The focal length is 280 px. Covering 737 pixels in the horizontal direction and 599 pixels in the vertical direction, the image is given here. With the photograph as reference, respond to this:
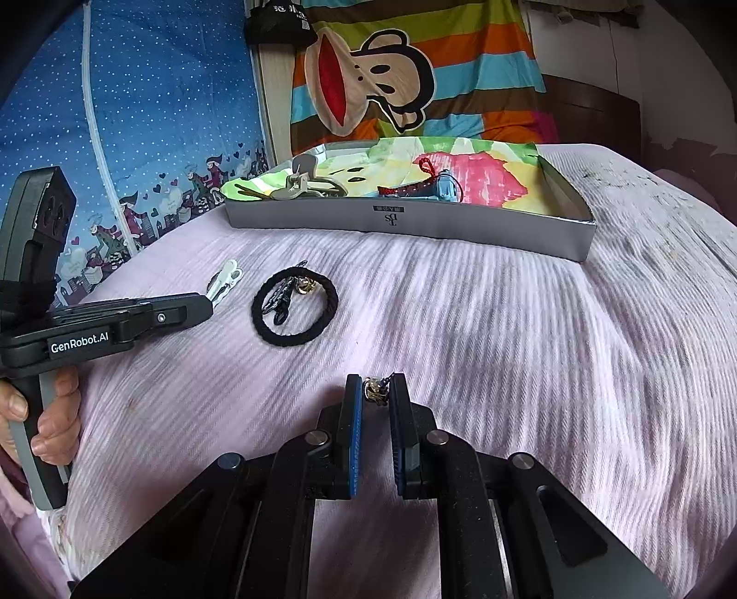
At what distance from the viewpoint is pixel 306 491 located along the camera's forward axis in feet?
0.184

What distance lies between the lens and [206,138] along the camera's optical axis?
0.737 meters

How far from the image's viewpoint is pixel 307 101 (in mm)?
1116

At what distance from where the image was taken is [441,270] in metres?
0.168

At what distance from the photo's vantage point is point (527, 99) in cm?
91.0

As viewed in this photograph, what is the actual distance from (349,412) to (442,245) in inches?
5.58

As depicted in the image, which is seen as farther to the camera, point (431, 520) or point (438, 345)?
point (438, 345)

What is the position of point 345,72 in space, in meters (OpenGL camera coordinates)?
(-0.125, 1.177, -1.027)

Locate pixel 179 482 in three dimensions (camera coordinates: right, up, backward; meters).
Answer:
(-0.077, -0.069, -0.078)

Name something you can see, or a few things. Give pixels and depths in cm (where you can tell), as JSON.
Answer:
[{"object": "white clip", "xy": [226, 277], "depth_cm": 17.2}, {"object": "hair tie", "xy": [295, 307]}, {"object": "box", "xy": [415, 221], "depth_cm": 20.1}, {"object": "small gold-and-dark charm", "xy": [376, 390], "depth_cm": 11.6}]

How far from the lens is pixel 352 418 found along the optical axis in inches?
3.41

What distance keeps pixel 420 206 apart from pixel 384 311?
0.087m

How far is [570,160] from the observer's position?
305 millimetres

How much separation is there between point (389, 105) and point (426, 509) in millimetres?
1488

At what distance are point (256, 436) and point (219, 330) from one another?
0.245 feet

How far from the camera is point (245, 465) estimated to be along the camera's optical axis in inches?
2.53

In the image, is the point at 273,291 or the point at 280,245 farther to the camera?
the point at 280,245

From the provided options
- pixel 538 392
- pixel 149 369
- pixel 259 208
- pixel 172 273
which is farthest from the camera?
pixel 259 208
